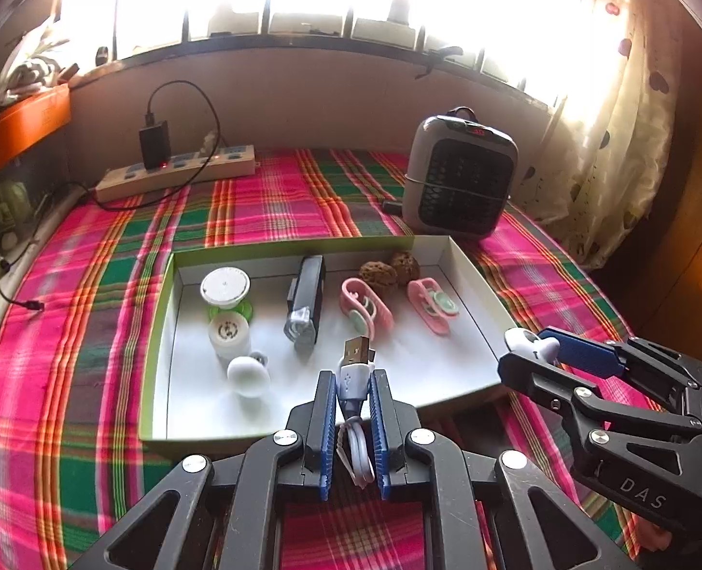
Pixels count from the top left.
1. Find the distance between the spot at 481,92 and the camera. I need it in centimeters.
48.7 cm
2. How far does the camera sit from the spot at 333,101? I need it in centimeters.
45.6 cm
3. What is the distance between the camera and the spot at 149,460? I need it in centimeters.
12.1 cm
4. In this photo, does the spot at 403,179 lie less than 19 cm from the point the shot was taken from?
no
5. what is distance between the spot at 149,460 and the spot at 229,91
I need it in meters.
0.512 m
